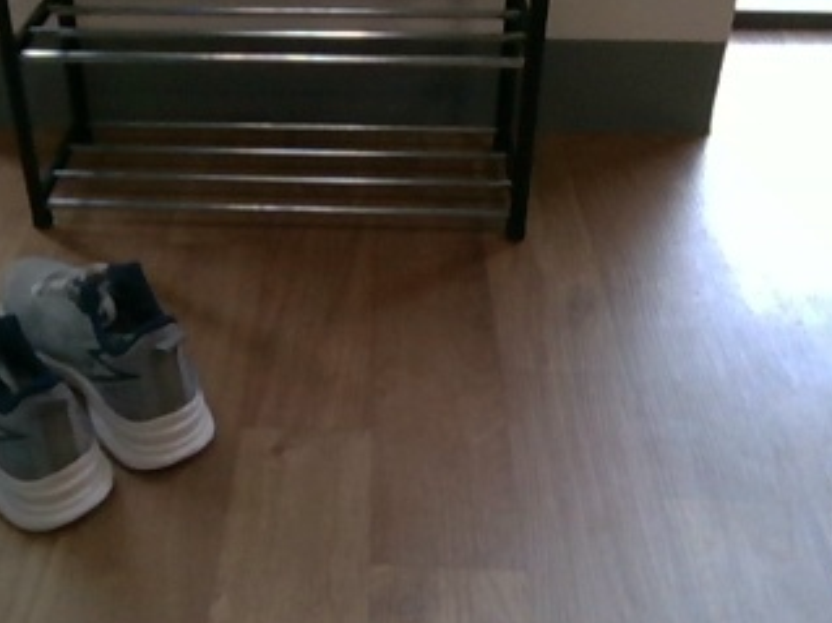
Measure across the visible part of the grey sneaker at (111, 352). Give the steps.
True size ≈ 8.7 cm
Edge pixels: (73, 382), (164, 313)
Apparent size = √((164 − 73)² + (382 − 313)²) = 114 px
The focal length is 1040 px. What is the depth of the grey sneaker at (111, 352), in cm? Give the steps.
Depth = focal length × true size / apparent size = 1040 × 8.7 / 114 = 79.4 cm
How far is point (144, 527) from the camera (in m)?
0.76
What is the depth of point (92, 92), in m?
1.28
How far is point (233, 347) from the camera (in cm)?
92.3
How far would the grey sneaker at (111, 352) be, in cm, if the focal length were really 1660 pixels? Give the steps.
Depth = focal length × true size / apparent size = 1660 × 8.7 / 114 = 126.7 cm
